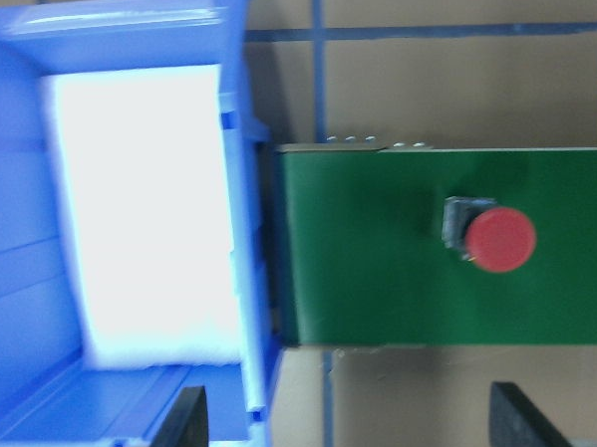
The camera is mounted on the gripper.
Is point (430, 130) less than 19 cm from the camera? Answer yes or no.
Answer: No.
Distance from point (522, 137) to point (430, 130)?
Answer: 8.4 cm.
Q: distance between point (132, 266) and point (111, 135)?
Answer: 11.4 cm.
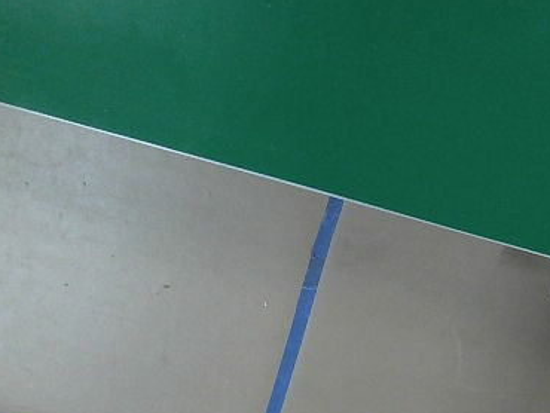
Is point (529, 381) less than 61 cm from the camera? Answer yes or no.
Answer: Yes.
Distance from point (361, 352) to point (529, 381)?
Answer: 11.9 cm.
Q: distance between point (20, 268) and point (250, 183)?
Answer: 16.6 cm.
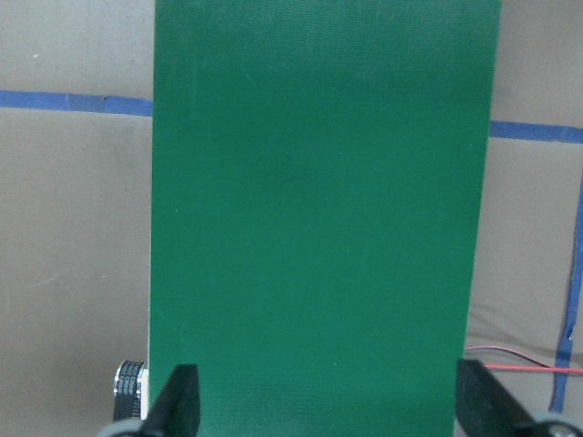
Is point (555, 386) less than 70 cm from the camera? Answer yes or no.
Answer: Yes.
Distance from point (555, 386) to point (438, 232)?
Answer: 17.5 cm.
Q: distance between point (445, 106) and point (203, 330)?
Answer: 14.9 cm.
